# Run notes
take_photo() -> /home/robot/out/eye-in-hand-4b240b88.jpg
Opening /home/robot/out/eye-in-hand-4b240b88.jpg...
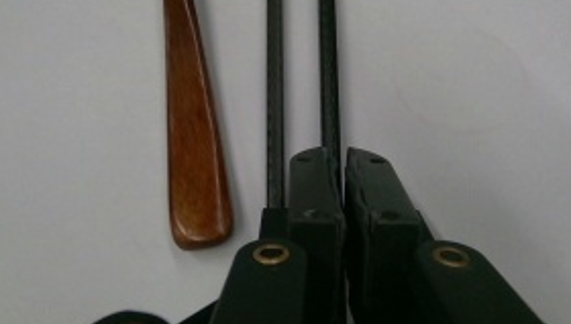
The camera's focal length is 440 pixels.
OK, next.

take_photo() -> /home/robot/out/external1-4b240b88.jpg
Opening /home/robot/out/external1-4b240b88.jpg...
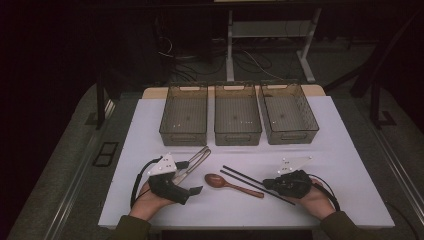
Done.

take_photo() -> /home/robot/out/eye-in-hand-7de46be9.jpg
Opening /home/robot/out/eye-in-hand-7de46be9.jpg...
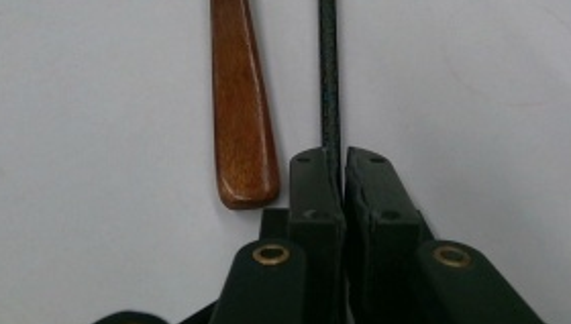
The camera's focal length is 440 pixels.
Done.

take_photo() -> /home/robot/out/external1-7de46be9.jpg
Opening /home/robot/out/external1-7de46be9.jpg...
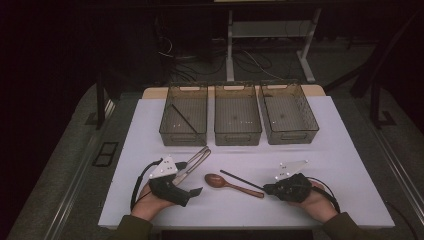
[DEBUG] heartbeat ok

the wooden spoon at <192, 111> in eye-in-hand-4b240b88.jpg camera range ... 0.124 metres
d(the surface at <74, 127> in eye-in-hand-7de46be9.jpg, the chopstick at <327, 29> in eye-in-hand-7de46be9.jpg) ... 0.078 metres
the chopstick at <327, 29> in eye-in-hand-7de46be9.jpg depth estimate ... 0.130 metres
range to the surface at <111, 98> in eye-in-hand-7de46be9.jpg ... 0.129 metres
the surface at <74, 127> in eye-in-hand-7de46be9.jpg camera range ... 0.126 metres
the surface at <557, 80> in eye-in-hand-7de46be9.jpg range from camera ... 0.120 metres
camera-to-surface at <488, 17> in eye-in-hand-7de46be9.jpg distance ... 0.130 metres
